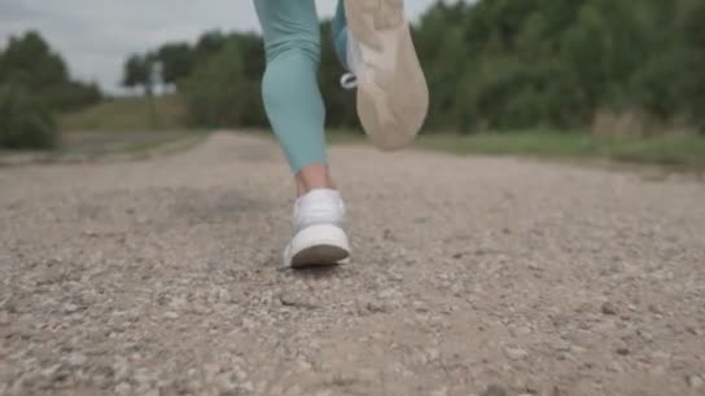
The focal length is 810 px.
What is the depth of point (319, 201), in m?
1.181
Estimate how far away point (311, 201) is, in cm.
118.2
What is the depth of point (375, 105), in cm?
117.2
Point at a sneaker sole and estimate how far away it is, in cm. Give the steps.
Location: (318, 247)
Endpoints: (285, 255), (347, 241)
Size in the image = √((347 - 285)² + (255 - 241)²) = 64 px
Real size ≈ 9.3 cm
Distance from the camera = focal length · real size / size in the image = 810 · 9.3 / 64 = 117.7 cm
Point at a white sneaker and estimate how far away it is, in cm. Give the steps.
Location: (318, 231)
Endpoints: (310, 265), (327, 189)
Size in the image = √((327 - 310)² + (265 - 189)²) = 78 px
Real size ≈ 11.5 cm
Distance from the camera = focal length · real size / size in the image = 810 · 11.5 / 78 = 119.4 cm
